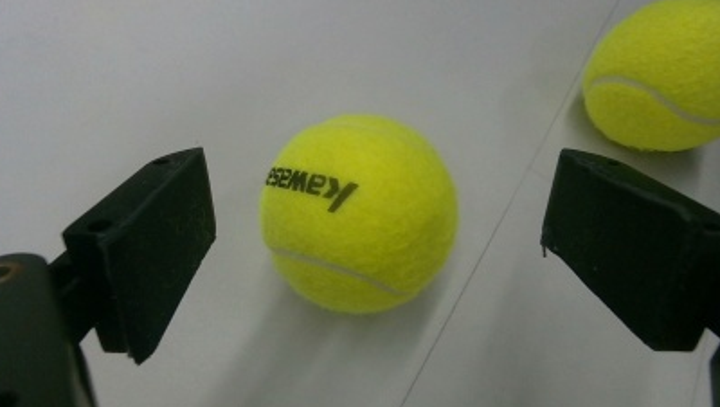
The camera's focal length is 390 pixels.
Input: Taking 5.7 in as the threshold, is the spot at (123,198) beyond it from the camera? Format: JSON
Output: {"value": false}
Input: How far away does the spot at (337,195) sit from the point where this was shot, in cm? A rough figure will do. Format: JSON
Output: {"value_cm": 10}
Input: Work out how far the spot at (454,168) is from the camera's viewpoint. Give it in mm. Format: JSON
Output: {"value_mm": 187}
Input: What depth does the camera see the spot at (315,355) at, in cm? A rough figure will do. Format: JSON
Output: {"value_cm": 15}
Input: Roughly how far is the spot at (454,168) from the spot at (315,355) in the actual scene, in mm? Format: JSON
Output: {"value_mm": 105}
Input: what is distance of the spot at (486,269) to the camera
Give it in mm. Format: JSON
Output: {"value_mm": 166}
